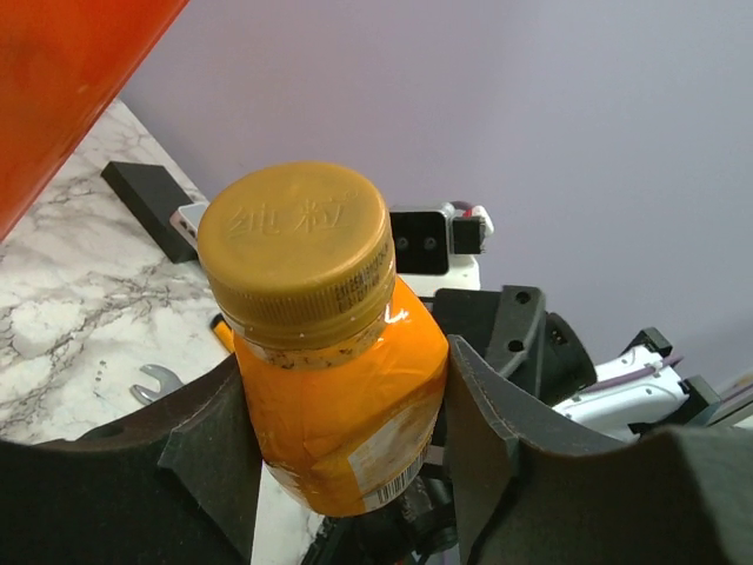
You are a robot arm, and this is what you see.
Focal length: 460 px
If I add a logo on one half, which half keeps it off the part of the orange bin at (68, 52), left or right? Right
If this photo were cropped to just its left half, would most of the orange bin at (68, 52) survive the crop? Yes
